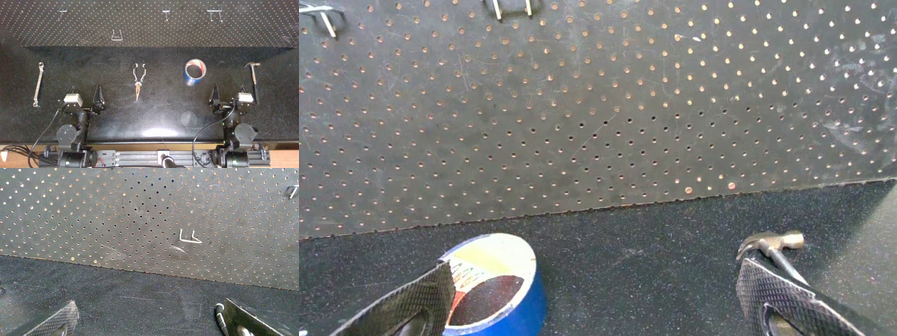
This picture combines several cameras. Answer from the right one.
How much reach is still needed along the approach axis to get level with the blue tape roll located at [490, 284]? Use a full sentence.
The axial distance from the jaws to the blue tape roll located at [490, 284] is 12.0 cm.
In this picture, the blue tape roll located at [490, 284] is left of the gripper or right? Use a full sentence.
The side of the gripper that the blue tape roll located at [490, 284] is on is the left.
